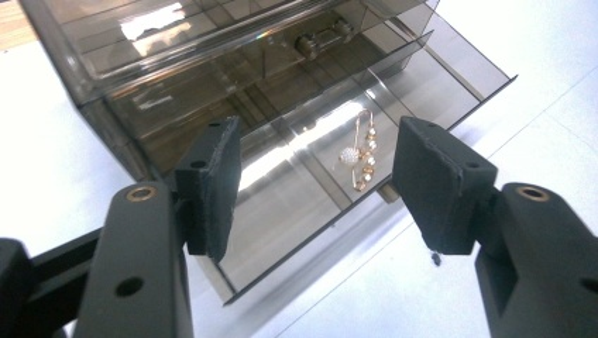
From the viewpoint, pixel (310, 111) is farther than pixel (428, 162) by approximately 14.2 centimetres.
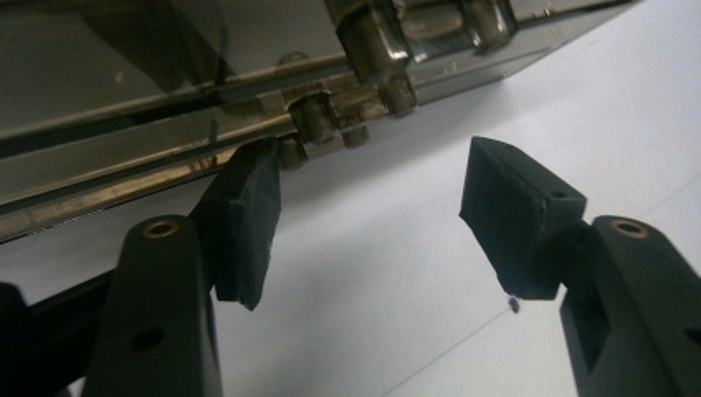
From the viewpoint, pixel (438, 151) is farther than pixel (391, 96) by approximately 7.8 centimetres.
